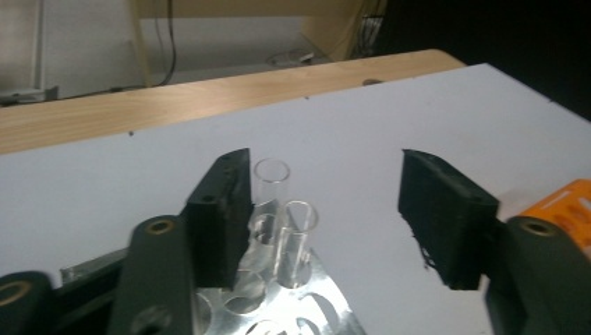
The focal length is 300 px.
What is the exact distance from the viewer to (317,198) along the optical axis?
0.263 m

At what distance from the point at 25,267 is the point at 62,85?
5.176ft

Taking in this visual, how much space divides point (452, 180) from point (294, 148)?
0.753 ft

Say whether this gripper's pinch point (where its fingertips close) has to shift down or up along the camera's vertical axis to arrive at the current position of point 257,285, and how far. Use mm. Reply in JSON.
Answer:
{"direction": "down", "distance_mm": 44}

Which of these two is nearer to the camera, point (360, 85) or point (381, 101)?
point (381, 101)

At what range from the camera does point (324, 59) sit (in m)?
1.950

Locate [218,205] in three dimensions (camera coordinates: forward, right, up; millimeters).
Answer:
(71, -18, -9)

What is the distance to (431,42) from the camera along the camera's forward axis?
133.1cm

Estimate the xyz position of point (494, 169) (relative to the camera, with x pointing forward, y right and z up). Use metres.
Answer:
(0.334, 0.223, -0.003)

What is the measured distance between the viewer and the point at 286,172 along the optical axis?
127 millimetres

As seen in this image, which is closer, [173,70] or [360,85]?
[360,85]

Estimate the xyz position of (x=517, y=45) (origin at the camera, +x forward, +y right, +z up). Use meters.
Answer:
(1.048, 0.785, 0.424)

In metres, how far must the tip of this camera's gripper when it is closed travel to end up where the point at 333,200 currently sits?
0.156

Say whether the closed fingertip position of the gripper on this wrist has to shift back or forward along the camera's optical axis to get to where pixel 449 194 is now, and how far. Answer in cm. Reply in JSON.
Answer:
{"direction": "back", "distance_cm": 3.4}

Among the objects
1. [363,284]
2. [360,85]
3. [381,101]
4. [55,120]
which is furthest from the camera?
[360,85]

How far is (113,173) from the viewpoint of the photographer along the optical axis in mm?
247

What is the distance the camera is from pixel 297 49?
2011 millimetres

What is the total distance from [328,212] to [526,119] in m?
0.363

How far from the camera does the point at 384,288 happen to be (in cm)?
21.5

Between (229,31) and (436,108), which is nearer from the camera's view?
(436,108)

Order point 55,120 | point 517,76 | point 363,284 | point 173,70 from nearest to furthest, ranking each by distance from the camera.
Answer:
1. point 363,284
2. point 55,120
3. point 517,76
4. point 173,70

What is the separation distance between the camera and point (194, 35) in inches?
76.12

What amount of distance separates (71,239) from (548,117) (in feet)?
1.933

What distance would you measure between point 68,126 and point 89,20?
2.118 metres

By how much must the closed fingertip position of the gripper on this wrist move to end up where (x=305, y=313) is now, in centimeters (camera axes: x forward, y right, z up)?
(1.2, -0.6, -5.4)

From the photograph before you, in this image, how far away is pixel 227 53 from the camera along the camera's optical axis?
1.831 meters

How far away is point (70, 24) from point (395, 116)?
222.7 cm
